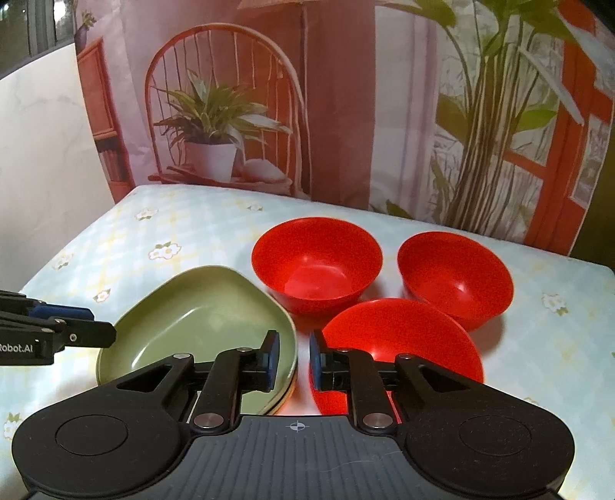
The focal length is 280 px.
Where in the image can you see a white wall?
(42,154)

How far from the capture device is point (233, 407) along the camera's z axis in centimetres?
6.2

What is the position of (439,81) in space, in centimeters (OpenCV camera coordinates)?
(20.7, -26.5, 30.6)

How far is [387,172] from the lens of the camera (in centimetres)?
44.3

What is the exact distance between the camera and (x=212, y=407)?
6.0 cm

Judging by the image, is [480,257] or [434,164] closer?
[480,257]

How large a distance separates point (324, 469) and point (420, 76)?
0.448 m

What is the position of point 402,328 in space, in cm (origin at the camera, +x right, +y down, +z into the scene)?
(8.3, 4.7, 20.8)

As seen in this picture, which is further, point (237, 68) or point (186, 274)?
point (237, 68)

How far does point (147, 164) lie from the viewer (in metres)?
0.676

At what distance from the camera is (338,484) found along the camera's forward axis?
3.9 cm

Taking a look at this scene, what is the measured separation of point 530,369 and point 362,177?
15.42 inches

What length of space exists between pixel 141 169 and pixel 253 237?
1.806ft

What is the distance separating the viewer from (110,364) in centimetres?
18.9

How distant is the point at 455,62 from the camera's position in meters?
0.275

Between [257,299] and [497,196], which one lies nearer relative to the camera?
[257,299]

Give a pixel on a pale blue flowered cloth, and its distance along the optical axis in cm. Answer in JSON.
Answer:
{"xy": [162, 239], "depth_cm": 38.9}

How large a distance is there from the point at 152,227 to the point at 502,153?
557 millimetres

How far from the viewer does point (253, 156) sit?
20.86 inches
